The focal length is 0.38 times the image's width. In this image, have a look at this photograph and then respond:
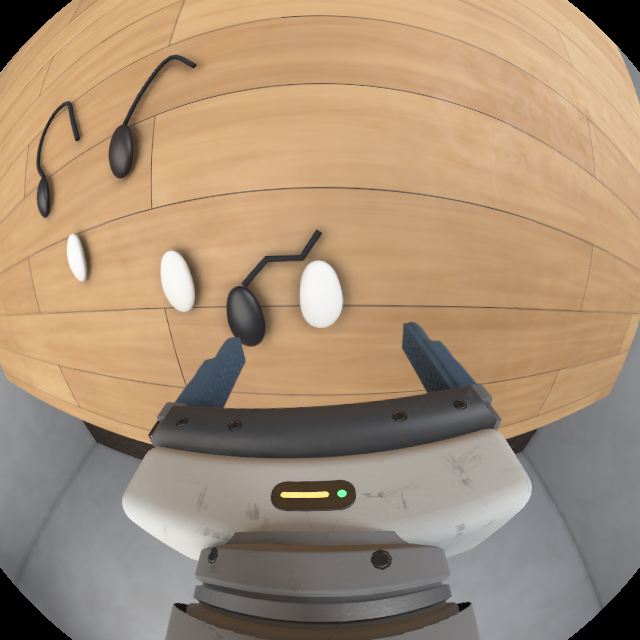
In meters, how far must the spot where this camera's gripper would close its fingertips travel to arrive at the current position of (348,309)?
0.143

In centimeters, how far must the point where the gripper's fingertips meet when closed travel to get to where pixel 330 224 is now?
15.7

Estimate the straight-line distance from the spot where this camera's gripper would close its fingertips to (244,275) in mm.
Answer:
166

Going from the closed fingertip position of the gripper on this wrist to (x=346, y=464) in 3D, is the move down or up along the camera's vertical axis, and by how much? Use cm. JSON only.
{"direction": "down", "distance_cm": 2.0}

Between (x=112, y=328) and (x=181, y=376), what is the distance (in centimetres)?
15.6

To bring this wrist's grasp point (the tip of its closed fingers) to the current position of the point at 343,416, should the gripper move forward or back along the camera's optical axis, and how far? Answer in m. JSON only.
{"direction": "back", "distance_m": 0.094}

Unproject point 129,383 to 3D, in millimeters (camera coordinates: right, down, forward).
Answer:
(-364, 121, 356)

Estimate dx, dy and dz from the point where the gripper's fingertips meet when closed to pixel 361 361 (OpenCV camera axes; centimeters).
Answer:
(5.6, 4.1, 16.4)

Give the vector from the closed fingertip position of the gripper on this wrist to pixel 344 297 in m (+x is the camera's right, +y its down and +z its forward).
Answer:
(0.028, -0.043, 0.130)

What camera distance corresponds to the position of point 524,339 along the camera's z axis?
31.7cm

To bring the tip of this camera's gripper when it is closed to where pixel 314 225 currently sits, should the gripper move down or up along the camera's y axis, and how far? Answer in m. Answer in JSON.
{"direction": "up", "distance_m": 0.122}

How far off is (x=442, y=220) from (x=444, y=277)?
0.238 ft

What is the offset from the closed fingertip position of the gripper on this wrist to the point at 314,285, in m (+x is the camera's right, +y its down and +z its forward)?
(-0.007, -0.053, 0.099)

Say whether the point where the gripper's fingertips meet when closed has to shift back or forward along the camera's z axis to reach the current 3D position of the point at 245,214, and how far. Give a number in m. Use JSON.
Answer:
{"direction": "forward", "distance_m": 0.091}

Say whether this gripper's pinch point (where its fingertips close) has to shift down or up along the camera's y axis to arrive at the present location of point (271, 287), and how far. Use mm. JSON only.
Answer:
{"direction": "up", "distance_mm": 55}

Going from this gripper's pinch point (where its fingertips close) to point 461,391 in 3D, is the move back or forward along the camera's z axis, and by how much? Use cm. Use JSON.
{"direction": "back", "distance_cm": 9.3}

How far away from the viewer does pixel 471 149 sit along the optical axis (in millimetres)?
213

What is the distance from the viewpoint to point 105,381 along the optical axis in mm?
359

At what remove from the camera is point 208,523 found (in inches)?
1.45

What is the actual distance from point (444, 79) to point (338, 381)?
1.487 ft
